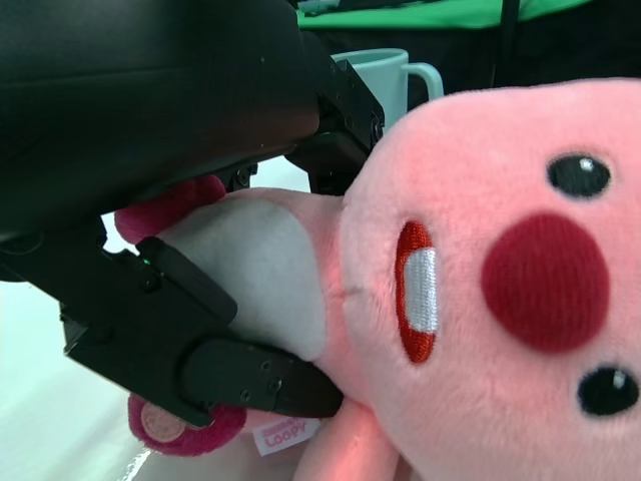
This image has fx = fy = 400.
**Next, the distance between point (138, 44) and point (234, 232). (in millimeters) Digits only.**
46

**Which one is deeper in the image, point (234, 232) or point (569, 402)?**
point (234, 232)

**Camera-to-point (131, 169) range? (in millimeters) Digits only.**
63

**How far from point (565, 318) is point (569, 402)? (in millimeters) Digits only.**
14

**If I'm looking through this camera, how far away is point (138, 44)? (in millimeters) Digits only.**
58

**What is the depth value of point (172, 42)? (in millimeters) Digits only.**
61

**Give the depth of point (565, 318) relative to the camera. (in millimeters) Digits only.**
61

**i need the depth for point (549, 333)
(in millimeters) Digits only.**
62

